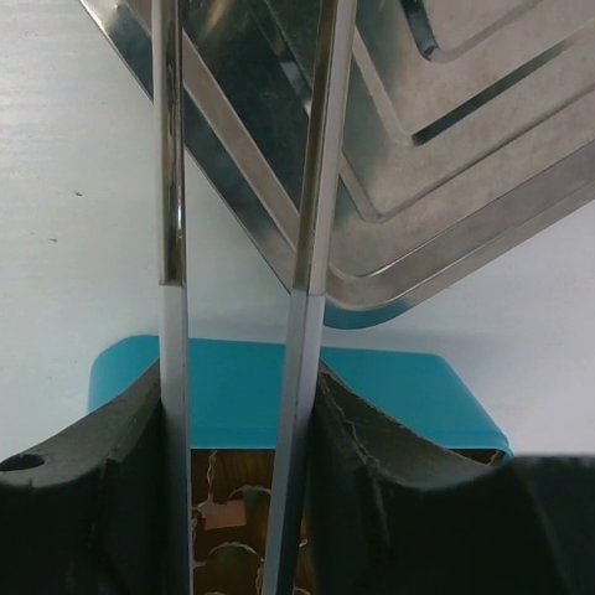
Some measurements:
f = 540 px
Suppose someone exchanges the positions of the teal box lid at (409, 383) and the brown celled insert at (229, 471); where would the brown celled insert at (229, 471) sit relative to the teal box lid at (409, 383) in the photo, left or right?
right
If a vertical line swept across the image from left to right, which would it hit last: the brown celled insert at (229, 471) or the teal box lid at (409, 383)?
the teal box lid
